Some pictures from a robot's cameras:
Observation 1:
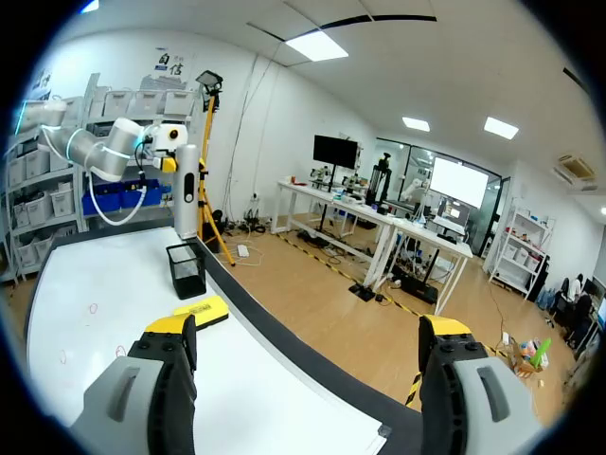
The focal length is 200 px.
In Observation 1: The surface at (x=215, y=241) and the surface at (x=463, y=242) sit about 2.69 meters from each other.
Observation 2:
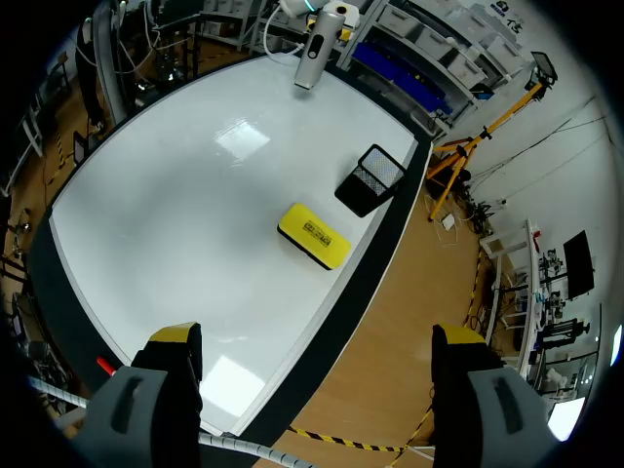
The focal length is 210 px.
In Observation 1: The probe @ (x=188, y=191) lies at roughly 0.32 meters from the camera.
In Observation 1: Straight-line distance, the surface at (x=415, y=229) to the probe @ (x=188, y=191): 1.74 meters.
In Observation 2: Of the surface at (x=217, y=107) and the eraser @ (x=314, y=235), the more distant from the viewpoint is the surface at (x=217, y=107).
